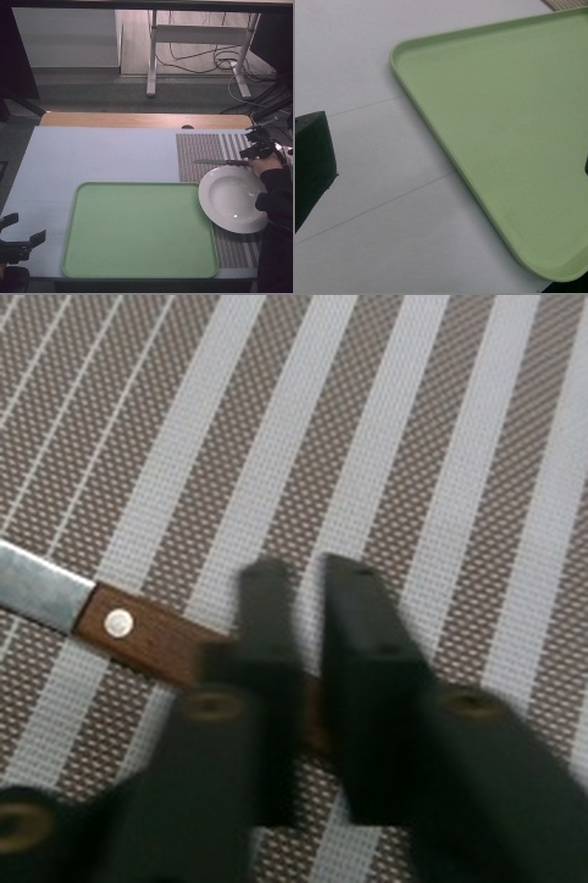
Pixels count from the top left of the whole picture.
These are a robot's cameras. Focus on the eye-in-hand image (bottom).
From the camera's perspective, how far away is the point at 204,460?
148mm

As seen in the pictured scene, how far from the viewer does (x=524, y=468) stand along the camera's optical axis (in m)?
0.155

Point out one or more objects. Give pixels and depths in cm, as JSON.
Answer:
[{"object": "striped mat", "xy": [524, 446], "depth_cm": 15.7}]

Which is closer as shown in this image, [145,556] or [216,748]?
[216,748]

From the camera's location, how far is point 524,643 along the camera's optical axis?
0.478ft

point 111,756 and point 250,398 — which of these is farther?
point 250,398

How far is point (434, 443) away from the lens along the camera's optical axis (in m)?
0.155

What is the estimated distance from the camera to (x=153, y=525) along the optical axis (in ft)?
0.470

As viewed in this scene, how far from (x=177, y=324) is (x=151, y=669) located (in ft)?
0.296

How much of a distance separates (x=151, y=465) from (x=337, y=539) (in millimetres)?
48

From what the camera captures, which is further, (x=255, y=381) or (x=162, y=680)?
(x=255, y=381)

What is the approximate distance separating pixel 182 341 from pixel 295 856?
12.5cm

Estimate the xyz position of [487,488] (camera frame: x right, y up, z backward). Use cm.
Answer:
(4.7, 2.5, -15.3)

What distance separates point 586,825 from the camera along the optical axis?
0.055m

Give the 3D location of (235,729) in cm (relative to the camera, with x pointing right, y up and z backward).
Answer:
(-0.6, -1.5, -6.6)

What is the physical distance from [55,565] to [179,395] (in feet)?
0.171

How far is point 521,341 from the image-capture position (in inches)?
6.43

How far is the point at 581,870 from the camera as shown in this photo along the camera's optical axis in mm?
50
